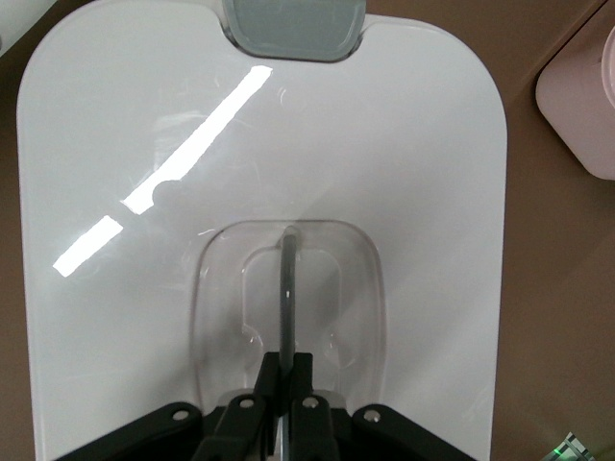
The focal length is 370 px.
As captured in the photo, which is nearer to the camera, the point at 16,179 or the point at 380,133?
the point at 380,133

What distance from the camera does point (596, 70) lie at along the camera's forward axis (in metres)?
0.38

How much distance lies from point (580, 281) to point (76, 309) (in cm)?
64.9

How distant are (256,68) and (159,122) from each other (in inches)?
1.89

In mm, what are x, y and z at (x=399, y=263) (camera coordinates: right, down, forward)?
(44, 14, 186)

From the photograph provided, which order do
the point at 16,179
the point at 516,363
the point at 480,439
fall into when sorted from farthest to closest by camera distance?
the point at 516,363 > the point at 16,179 > the point at 480,439

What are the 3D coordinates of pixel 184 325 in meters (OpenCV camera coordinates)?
(-0.060, 0.043, 0.178)

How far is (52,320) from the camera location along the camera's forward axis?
0.16m

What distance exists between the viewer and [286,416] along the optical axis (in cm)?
13.5

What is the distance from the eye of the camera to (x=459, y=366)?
190 millimetres

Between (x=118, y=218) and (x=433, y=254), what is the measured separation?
0.486 ft

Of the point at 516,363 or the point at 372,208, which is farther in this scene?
the point at 516,363

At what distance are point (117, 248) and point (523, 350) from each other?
59.5cm

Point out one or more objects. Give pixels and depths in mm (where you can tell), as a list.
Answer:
- clear plastic handle [288, 307]
- matt grey clip [290, 27]: 162 mm

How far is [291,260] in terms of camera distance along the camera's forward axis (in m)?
0.17

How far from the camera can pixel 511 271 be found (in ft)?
1.76

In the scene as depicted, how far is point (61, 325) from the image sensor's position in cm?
15.8

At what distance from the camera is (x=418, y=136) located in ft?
0.57
